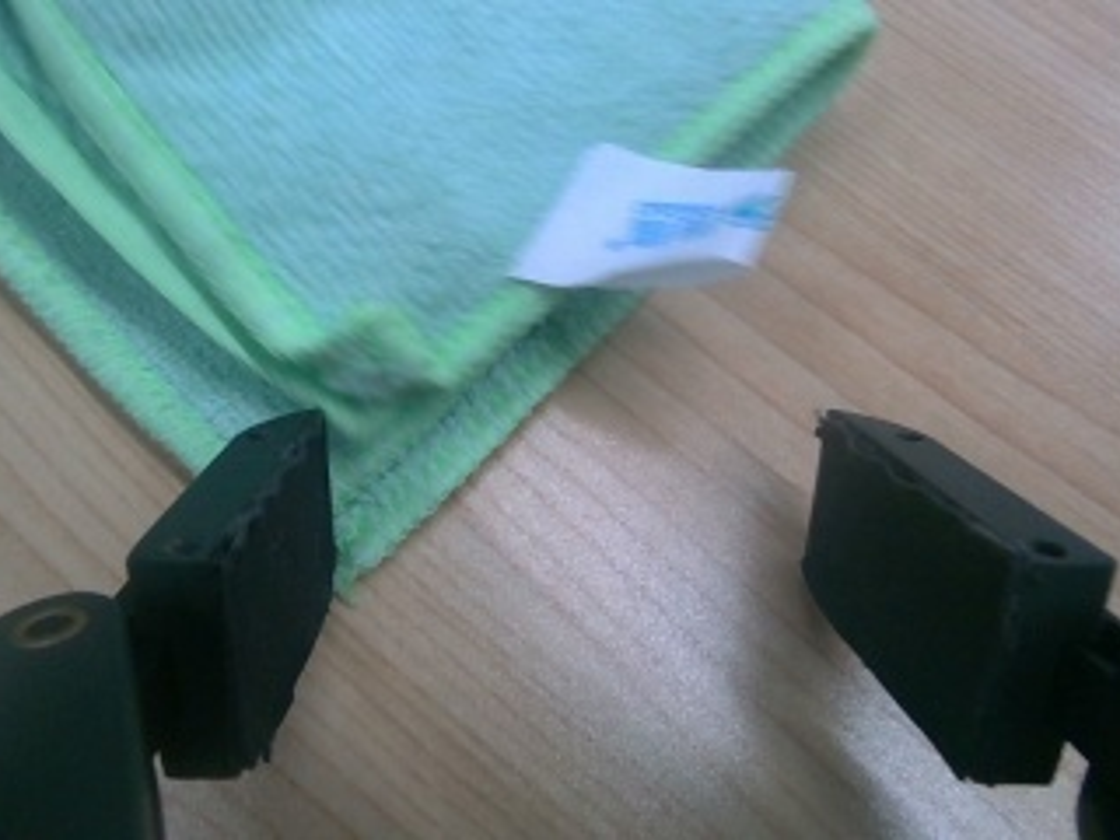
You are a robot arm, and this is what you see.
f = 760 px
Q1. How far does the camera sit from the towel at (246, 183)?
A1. 10.6 centimeters.

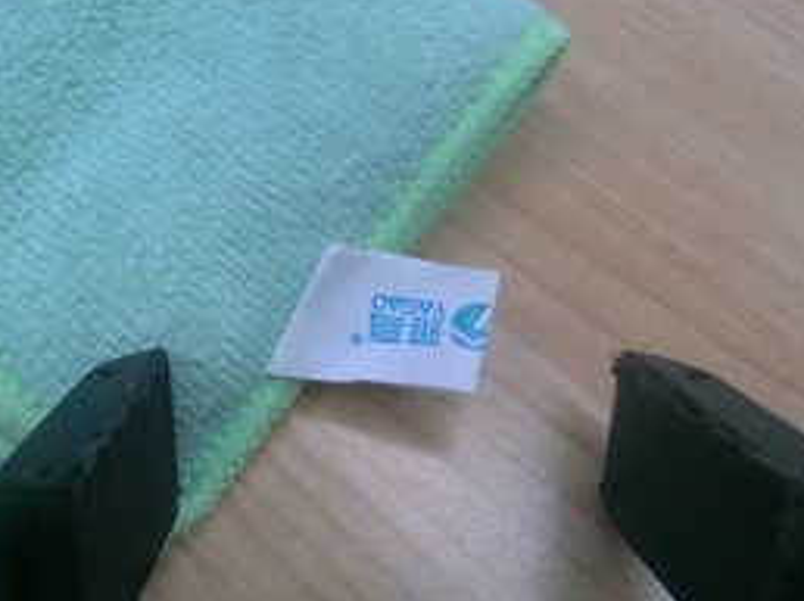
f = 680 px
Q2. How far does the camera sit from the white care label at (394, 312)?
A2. 11.0 centimeters.

